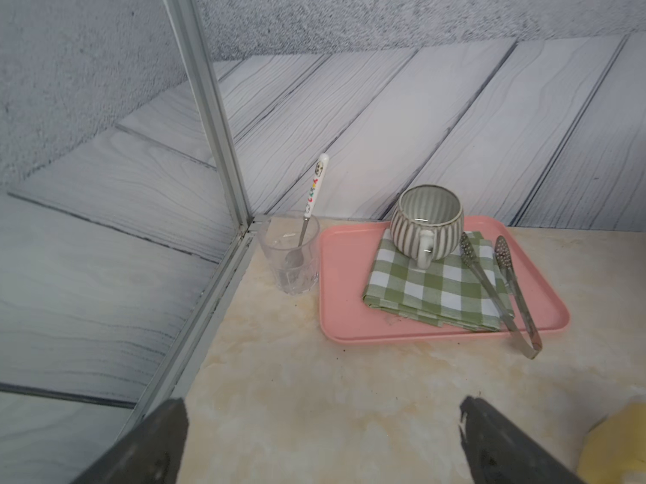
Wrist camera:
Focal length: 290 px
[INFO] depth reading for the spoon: 37.5 cm
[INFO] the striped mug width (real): 8.9 cm
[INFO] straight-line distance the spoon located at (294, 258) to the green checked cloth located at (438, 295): 19.1 cm
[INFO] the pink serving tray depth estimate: 36.6 cm
